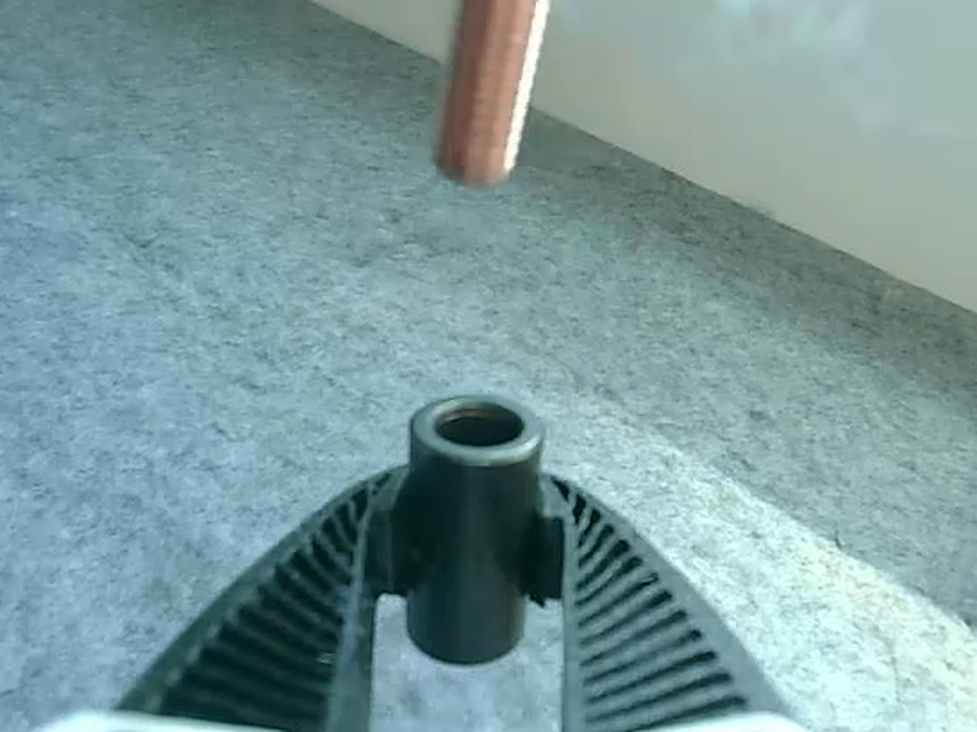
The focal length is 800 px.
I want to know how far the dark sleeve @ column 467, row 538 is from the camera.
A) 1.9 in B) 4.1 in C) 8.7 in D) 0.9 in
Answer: B) 4.1 in
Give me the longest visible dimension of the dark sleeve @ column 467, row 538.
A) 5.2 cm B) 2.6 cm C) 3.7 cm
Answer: C) 3.7 cm
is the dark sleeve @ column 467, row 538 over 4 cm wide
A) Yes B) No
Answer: B) No
